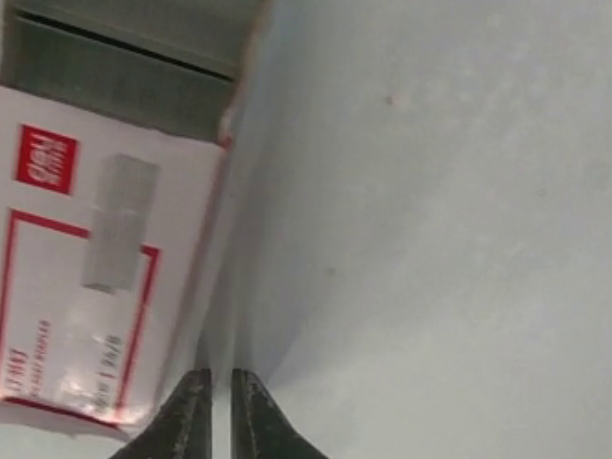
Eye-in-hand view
How much distance separates the camera from point (430, 268)?
A. 0.560 m
B. 0.276 m
C. 0.136 m
C
Kindly provide the distance between point (430, 268) and point (102, 323).
A. 0.034 m
B. 0.061 m
C. 0.111 m
D. 0.200 m
B
Let me check the distance from point (572, 65) to point (478, 295).
A. 0.023 m
B. 0.043 m
B
Range to point (478, 295)?
A. 0.139 m
B. 0.242 m
C. 0.080 m
D. 0.421 m
A
